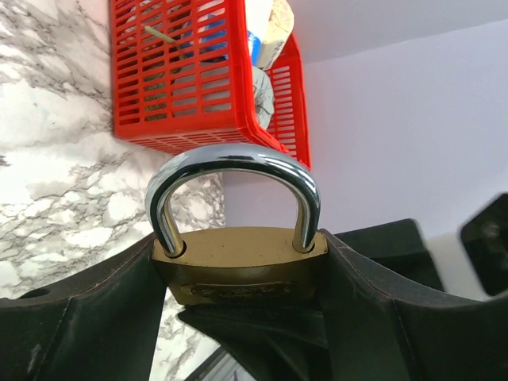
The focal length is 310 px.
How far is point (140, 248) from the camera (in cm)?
11.3
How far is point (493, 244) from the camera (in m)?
0.160
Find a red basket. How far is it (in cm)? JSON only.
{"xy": [180, 102], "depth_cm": 42.0}
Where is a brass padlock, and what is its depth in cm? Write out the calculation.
Pixel: (223, 265)
Edges: (152, 225), (317, 221)
Apparent size = sqrt((317 - 152)^2 + (225 - 221)^2) = 165 px
Physical size ≈ 5.4 cm
Depth = focal length * physical size / apparent size = 310 * 5.4 / 165 = 10.1 cm
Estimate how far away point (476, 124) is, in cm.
70.9
